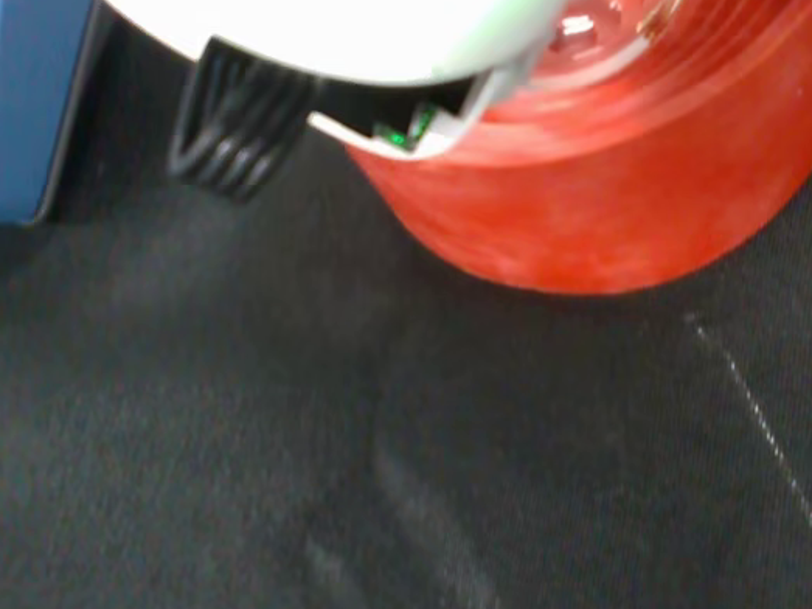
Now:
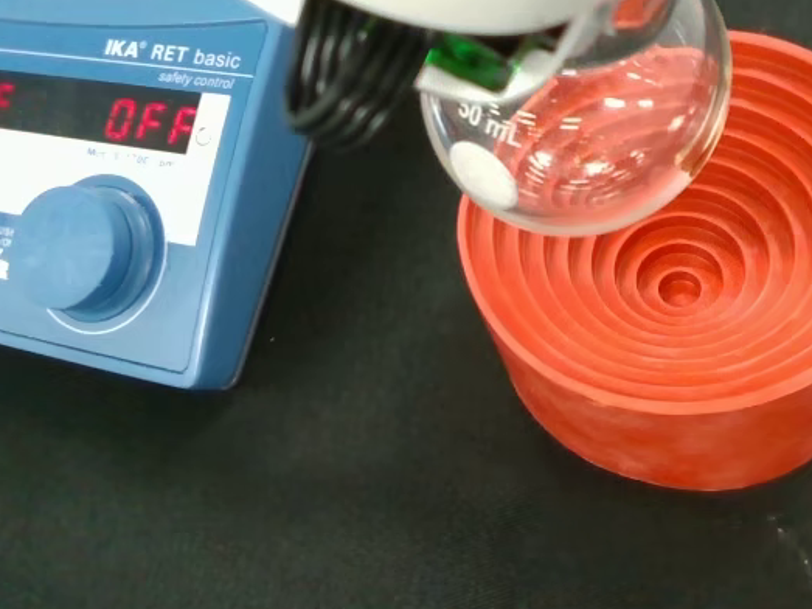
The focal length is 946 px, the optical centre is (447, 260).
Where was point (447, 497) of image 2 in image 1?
[296, 329]
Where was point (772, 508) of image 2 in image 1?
[691, 305]
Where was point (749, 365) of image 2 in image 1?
[630, 98]
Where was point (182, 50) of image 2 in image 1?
out of view
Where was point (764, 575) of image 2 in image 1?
[679, 388]
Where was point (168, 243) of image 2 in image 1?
out of view
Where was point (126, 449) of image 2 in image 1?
out of view
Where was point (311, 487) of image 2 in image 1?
[136, 330]
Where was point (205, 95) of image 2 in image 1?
out of view
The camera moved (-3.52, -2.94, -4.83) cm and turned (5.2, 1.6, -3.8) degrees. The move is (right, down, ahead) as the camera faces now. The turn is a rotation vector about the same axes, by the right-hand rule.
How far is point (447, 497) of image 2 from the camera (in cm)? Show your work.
In image 1: (296, 329)
Lens distortion: small
Corrected for the turn = (296, 329) rotated by (-5.2, -1.6, 3.8) degrees = (260, 405)
Shift in x = 260 - 447 = -187 px
Pixels from centre = 260 - 447 = -187 px
Depth = (focal length * move right - pixels from centre * move ahead) / shift = (946 * (-3.52) - (-187) * (-4.83)) / (-187) = (-3329.92 - 903.21) / (-187) = -4233.13 / (-187) = 22.6 cm
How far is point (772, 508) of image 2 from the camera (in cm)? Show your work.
In image 1: (691, 305)
Lens distortion: small
Corrected for the turn = (691, 305) rotated by (-5.2, -1.6, 3.8) degrees = (659, 406)
Shift in x = 659 - 772 = -113 px
Pixels from centre = 659 - 447 = 212 px
Depth = (focal length * move right - pixels from centre * move ahead) / shift = (946 * (-3.52) - 212 * (-4.83)) / (-113) = (-3329.92 - (-1023.96)) / (-113) = -2305.96 / (-113) = 20.4 cm
